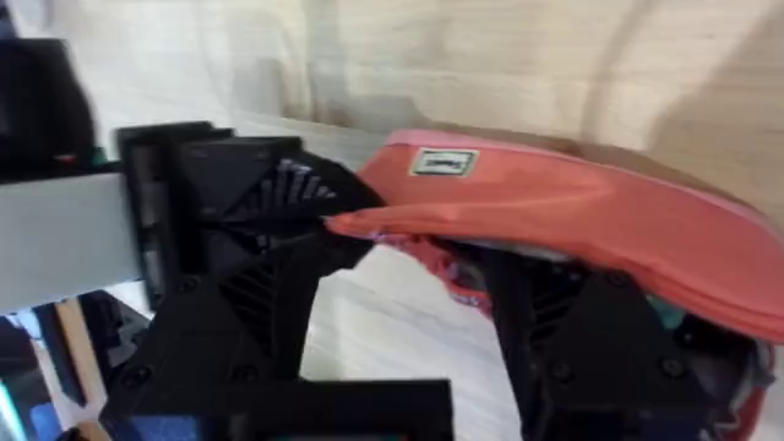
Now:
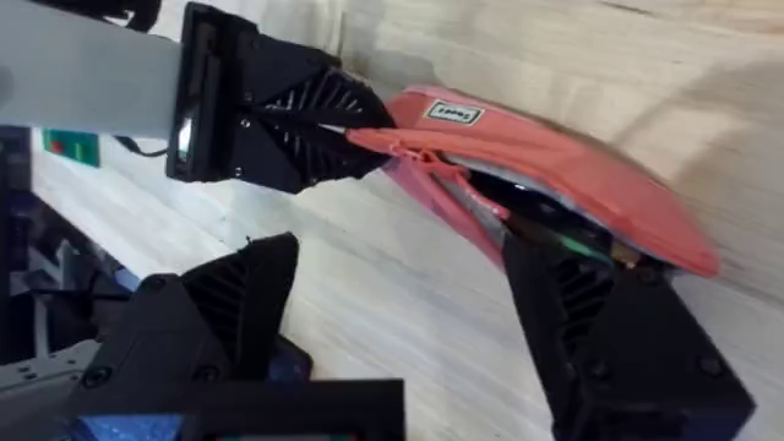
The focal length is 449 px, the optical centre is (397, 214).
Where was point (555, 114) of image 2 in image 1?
[568, 129]
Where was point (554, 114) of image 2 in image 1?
[566, 130]
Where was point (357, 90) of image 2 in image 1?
[324, 172]
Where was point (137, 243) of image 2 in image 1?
hidden
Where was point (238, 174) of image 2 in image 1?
hidden
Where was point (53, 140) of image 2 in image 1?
hidden
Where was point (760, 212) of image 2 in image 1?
out of view
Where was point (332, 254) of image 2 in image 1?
[365, 315]
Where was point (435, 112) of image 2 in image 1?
[422, 165]
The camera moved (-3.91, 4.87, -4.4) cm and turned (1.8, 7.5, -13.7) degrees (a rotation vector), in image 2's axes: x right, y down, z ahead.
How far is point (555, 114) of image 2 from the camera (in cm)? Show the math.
In image 1: (568, 129)
Lens distortion: small
Corrected for the turn = (568, 129) rotated by (-1.8, -7.5, 13.7) degrees = (516, 181)
Shift in y = 181 - 114 = 67 px
Pixels from centre = 181 - 214 = -33 px
Depth = (focal length * move down - pixels from centre * move ahead) / shift = (449 * 4.87 - (-33) * (-4.4)) / 67 = (2186.63 - 145.2) / 67 = 2041.43 / 67 = 30.5 cm
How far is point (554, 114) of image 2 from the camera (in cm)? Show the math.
In image 1: (566, 130)
Lens distortion: small
Corrected for the turn = (566, 130) rotated by (-1.8, -7.5, 13.7) degrees = (514, 181)
Shift in y = 181 - 114 = 67 px
Pixels from centre = 181 - 214 = -33 px
Depth = (focal length * move down - pixels from centre * move ahead) / shift = (449 * 4.87 - (-33) * (-4.4)) / 67 = (2186.63 - 145.2) / 67 = 2041.43 / 67 = 30.5 cm
